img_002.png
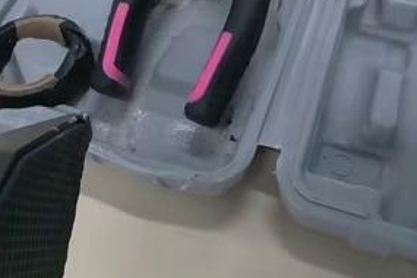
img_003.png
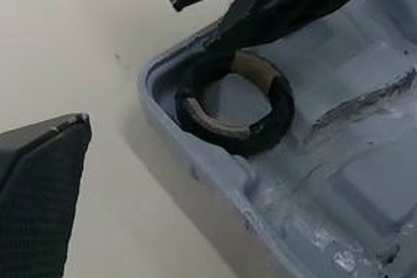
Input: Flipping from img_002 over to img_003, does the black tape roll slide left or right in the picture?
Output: right
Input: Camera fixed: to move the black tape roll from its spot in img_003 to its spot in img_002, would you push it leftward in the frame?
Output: yes
